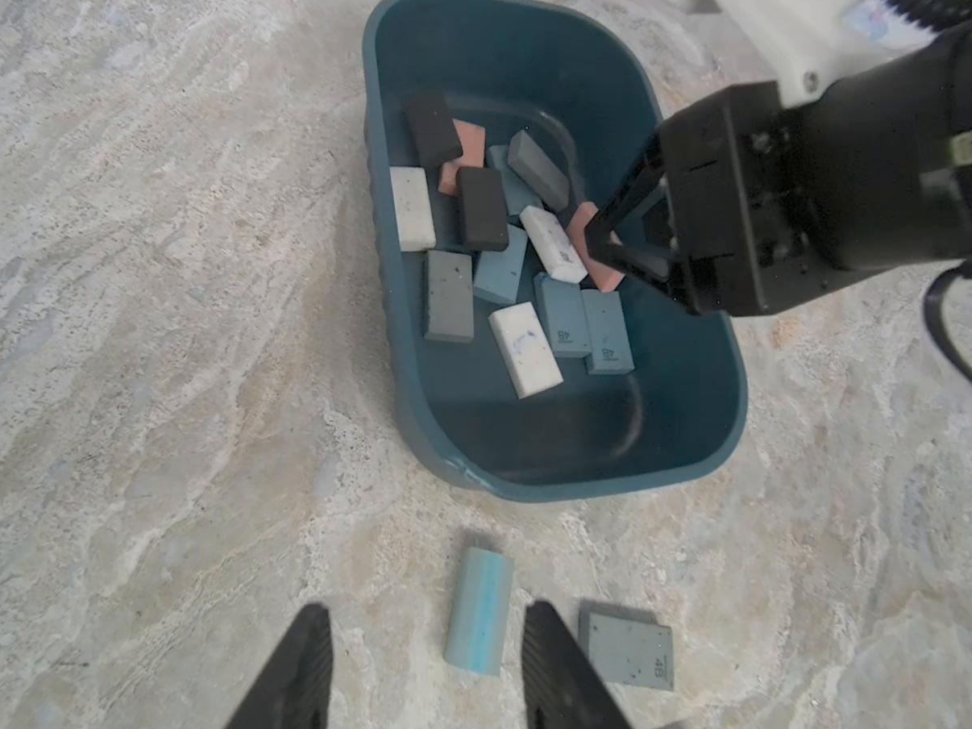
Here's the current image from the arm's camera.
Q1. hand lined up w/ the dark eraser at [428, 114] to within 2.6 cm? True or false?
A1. false

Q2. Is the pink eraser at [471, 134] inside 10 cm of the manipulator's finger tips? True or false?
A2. false

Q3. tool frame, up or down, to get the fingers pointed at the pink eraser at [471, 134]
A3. up

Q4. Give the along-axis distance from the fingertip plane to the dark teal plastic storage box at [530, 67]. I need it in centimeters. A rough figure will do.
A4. 30 cm

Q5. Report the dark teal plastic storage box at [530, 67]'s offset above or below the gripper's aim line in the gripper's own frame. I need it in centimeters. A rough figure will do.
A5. up: 6 cm

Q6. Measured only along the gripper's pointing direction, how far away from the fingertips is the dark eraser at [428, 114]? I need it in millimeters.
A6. 263 mm

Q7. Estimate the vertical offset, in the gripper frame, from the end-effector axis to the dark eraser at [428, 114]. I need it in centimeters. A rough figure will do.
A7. up: 4 cm

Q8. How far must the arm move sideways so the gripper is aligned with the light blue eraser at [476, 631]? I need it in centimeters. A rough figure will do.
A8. right: 2 cm

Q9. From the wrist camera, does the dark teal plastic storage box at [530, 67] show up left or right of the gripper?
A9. right

